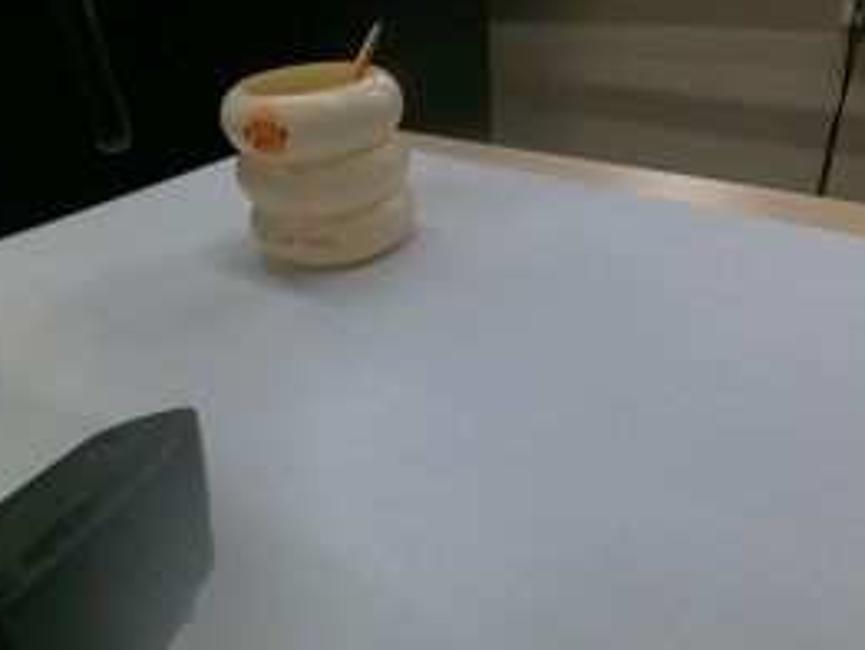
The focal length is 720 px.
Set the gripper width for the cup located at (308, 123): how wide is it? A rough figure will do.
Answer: 0.10 m
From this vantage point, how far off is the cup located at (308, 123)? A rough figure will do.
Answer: 0.37 m
